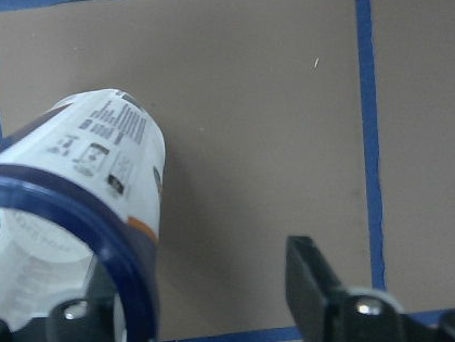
Before grasping the tennis ball bucket at (95, 143), what lateral and vertical alignment move is needed? Answer: 3.6 centimetres left and 3.6 centimetres up, roughly.
How far is the tennis ball bucket at (95, 143) beyond where the jaws currently end, along the gripper axis? Answer: Looks like 1.3 centimetres.
